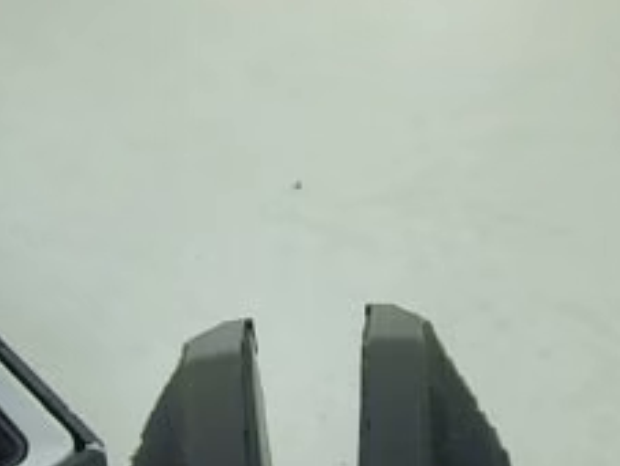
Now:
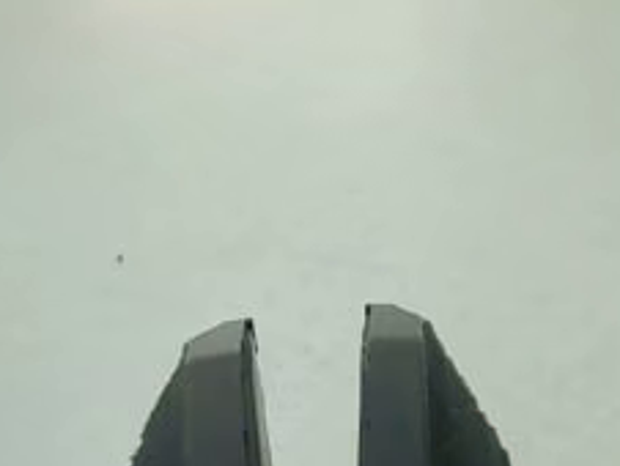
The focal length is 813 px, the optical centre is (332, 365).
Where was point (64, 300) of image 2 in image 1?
[247, 217]
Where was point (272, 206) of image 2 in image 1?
[449, 149]
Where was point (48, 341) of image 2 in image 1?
[233, 258]
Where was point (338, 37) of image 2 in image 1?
out of view
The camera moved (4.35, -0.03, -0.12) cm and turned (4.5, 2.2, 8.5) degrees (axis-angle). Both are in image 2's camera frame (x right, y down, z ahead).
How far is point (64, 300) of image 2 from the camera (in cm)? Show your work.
In image 1: (247, 217)
Lens distortion: small
Corrected for the turn = (247, 217) rotated by (-4.5, -2.2, -8.5) degrees = (200, 298)
Parallax in x = 200 - 64 = 136 px
Pixels from centre = 200 - 332 = -132 px
Depth = (focal length × move right - pixels from centre × move ahead) / parallax = (813 × 4.35 - (-132) × (-0.12)) / 136 = (3536.55 - 15.84) / 136 = 3520.71 / 136 = 25.9 cm
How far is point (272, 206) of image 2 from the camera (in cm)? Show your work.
In image 1: (449, 149)
Lens distortion: small
Corrected for the turn = (449, 149) rotated by (-4.5, -2.2, -8.5) degrees = (388, 204)
Parallax in x = 388 - 272 = 116 px
Pixels from centre = 388 - 332 = 56 px
Depth = (focal length × move right - pixels from centre × move ahead) / parallax = (813 × 4.35 - 56 × (-0.12)) / 116 = (3536.55 - (-6.72)) / 116 = 3543.27 / 116 = 30.5 cm
